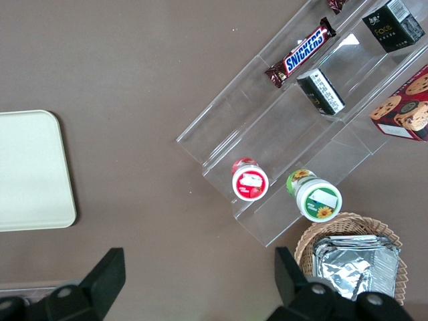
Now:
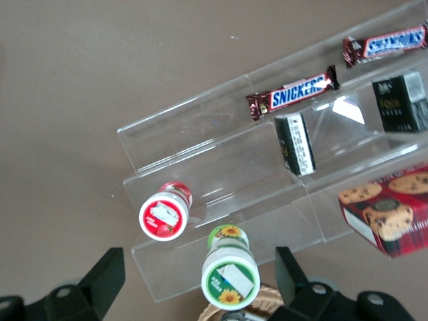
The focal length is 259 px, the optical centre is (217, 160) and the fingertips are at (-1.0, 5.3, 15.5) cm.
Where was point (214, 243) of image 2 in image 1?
[295, 184]
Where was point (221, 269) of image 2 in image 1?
[312, 196]
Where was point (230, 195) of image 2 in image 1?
[286, 151]
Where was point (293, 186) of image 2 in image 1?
[333, 123]
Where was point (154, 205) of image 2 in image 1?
[241, 177]
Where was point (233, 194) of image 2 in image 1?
[287, 149]
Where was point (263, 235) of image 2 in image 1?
[325, 168]
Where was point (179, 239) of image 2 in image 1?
[266, 194]
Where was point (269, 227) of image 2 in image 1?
[326, 160]
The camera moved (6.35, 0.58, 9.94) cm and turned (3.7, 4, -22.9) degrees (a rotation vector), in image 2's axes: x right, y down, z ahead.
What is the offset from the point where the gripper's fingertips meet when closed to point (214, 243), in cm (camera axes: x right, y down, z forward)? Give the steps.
In image 1: (295, 184)
Lens distortion: small
Corrected for the turn = (295, 184) rotated by (-3.7, -4, 22.9) degrees = (258, 225)
Shift in x = 258 - 214 = 44 px
Pixels from centre = 258 - 217 = 41 px
Depth = (focal length * move right - pixels from centre * move ahead) / shift = (259 * 6.35 - 41 * 9.94) / 44 = (1644.65 - 407.54) / 44 = 1237.11 / 44 = 28.1 cm
Right of the camera = (x - centre x) * depth / focal length = (214 - 217) * 28.1 / 259 = -0.3 cm
Down from the camera = (y - centre y) * depth / focal length = (243 - 160) * 28.1 / 259 = 9.0 cm
Offset = (right, down, depth) - fingertips = (-0.3, 9.0, 28.1) - (-1.0, 5.3, 15.5) = (0.7, 3.7, 12.6) cm
Between the fingers? no
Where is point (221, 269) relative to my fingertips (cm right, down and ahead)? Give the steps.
In image 1: (312, 196)
Lens distortion: small
Corrected for the turn = (312, 196) rotated by (-3.7, -4, 22.9) degrees = (269, 242)
Shift in x = 269 - 221 = 48 px
Pixels from centre = 269 - 217 = 52 px
Depth = (focal length * move right - pixels from centre * move ahead) / shift = (259 * 6.35 - 52 * 9.94) / 48 = (1644.65 - 516.88) / 48 = 1127.77 / 48 = 23.5 cm
Right of the camera = (x - centre x) * depth / focal length = (221 - 217) * 23.5 / 259 = 0.4 cm
Down from the camera = (y - centre y) * depth / focal length = (269 - 160) * 23.5 / 259 = 9.9 cm
Offset = (right, down, depth) - fingertips = (0.4, 9.9, 23.5) - (-1.0, 5.3, 15.5) = (1.4, 4.6, 8.0) cm
Between the fingers? no
